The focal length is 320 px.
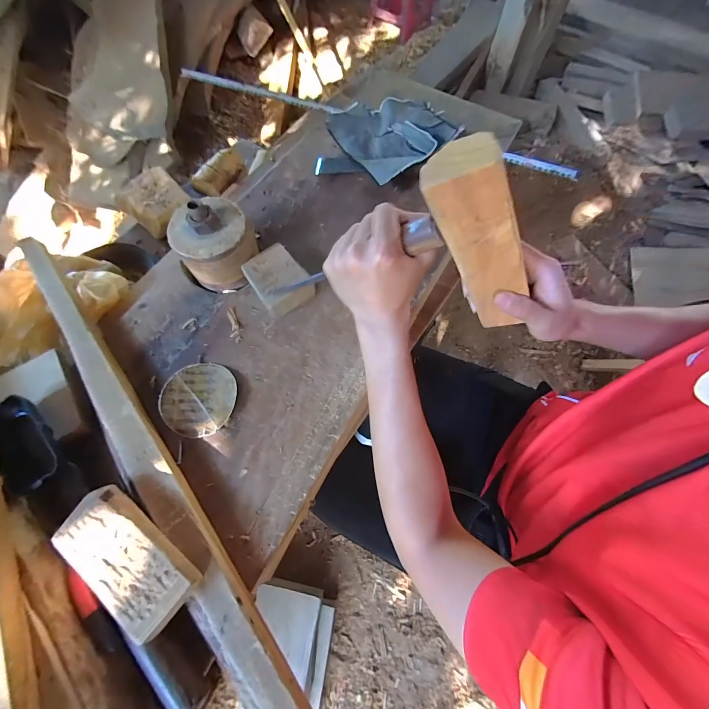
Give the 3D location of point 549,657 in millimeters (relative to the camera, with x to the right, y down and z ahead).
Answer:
(121, 189, 198)

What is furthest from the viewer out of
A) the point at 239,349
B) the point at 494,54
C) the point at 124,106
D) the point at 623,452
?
the point at 494,54

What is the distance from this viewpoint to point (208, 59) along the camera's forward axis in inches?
62.61

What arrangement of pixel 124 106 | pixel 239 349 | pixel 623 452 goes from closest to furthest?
pixel 623 452 → pixel 239 349 → pixel 124 106

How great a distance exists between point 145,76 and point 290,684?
2005 millimetres

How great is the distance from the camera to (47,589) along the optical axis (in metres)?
0.302

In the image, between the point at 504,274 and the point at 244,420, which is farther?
the point at 244,420

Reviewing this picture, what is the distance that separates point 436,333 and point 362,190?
0.847 meters

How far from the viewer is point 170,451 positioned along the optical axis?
376mm

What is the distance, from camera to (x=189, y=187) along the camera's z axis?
2.123 ft

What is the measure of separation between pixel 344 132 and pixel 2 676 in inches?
30.67

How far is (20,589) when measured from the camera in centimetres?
29.0

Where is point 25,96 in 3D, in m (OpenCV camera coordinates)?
(-1.488, -1.169, 1.442)

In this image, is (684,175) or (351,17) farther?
(351,17)

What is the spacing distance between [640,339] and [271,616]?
1.027 metres

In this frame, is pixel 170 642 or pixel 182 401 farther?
pixel 182 401

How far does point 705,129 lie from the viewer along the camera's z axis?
1.391 metres

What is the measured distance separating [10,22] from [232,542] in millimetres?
2326

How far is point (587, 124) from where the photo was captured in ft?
5.428

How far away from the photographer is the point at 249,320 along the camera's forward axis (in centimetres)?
44.4

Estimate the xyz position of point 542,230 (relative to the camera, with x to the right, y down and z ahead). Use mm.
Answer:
(944, -622, 1598)

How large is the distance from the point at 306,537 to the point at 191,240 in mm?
950

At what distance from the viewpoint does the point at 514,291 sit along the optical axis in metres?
0.313
